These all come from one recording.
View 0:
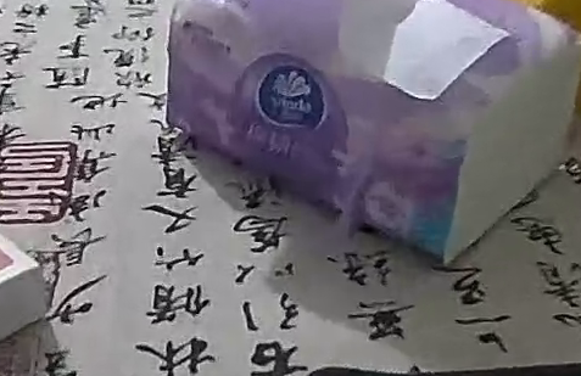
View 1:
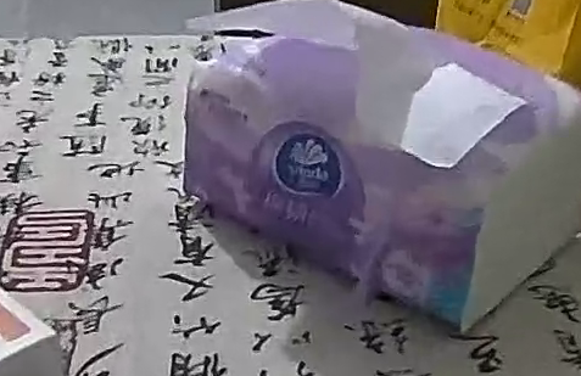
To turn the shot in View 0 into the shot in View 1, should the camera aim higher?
yes
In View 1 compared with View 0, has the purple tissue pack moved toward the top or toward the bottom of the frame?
toward the bottom
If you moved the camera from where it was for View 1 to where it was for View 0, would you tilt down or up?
down
